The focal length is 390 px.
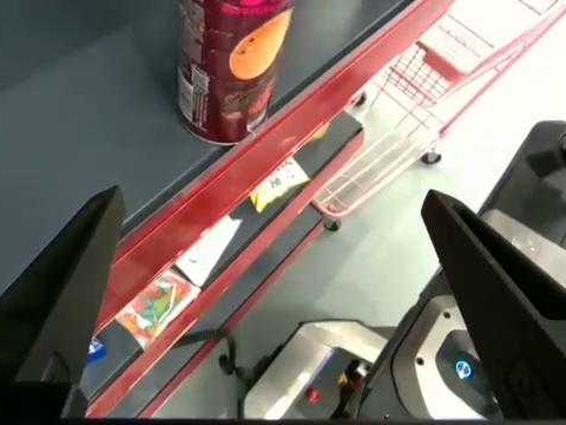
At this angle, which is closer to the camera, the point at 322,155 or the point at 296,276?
the point at 322,155

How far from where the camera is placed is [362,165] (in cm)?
141.4

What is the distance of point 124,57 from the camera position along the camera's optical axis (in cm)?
28.8

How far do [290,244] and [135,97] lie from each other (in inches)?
36.23

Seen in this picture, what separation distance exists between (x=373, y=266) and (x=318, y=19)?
106.6cm

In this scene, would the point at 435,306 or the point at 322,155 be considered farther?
the point at 322,155

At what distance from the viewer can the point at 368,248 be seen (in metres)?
1.34

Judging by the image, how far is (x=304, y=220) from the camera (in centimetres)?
121.1

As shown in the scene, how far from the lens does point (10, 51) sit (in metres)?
0.27

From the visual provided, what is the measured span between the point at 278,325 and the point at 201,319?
0.25 meters

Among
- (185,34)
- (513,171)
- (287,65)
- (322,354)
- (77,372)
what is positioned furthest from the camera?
(322,354)

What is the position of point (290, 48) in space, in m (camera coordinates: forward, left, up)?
(0.323, -0.005, 0.134)

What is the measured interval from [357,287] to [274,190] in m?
0.66

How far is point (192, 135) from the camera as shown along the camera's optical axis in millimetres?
268

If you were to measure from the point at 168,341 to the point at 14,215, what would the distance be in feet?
1.45

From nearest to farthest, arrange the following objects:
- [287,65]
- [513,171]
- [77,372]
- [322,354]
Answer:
1. [77,372]
2. [287,65]
3. [513,171]
4. [322,354]

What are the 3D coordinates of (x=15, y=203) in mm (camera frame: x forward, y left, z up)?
(220, 162, 5)

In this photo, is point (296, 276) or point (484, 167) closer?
point (296, 276)

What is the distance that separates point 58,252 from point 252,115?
18.9 centimetres

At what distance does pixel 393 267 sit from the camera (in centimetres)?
133.8

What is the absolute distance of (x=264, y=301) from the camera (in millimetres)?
1152

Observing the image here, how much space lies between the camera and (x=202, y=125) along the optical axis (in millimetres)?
259

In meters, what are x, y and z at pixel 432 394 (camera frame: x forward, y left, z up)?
(0.367, -0.136, -0.168)
